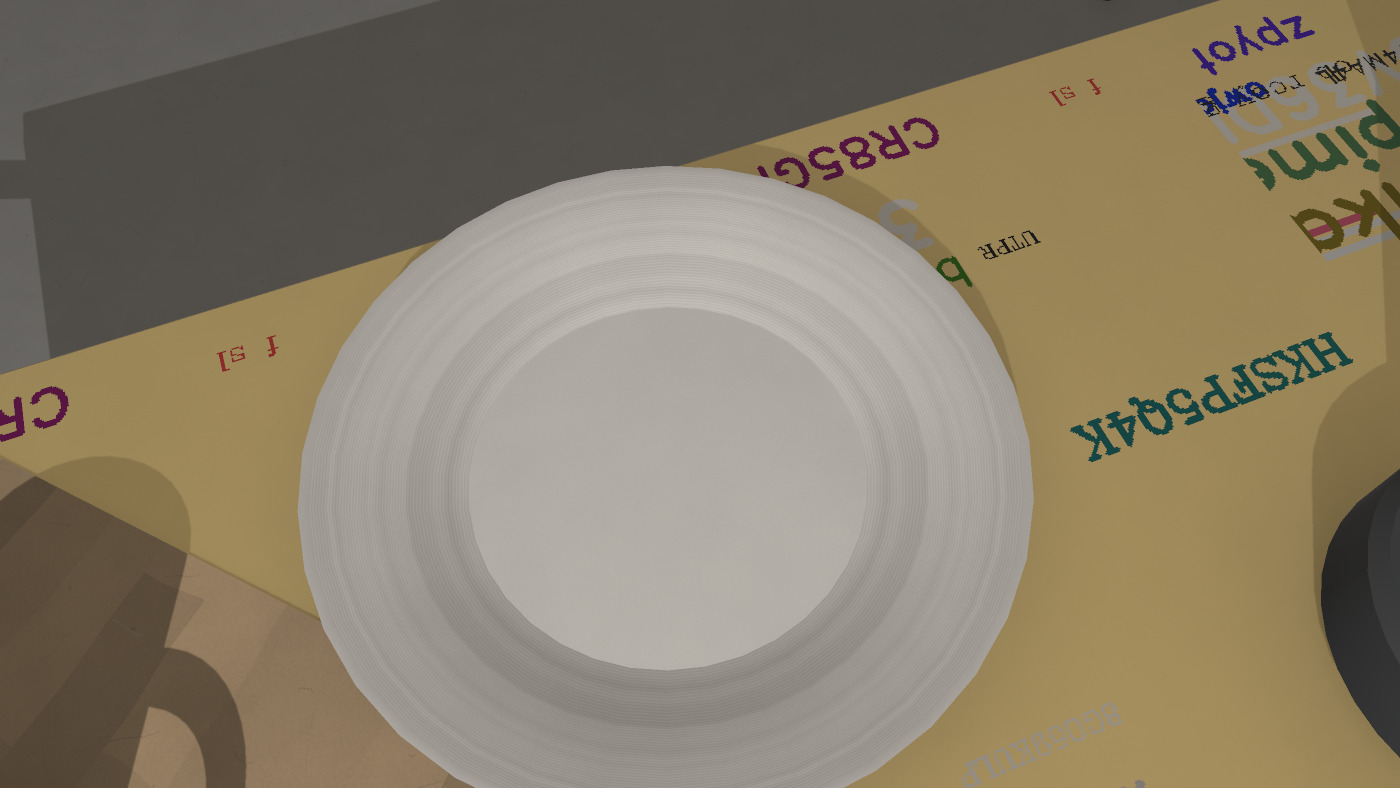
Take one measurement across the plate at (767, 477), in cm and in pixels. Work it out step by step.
True size ≈ 21.8 cm
Edge pixels: (300, 477), (1031, 477)
Size in the image = 1031 - 300 = 731 px
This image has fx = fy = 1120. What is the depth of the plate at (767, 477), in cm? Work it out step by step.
Depth = focal length · true size / size in the image = 1120 · 21.8 / 731 = 33.4 cm
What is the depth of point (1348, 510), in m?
0.349
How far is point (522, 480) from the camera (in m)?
0.352
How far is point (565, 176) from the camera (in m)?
1.510
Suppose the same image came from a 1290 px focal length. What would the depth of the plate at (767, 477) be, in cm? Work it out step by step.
Depth = focal length · true size / size in the image = 1290 · 21.8 / 731 = 38.5 cm
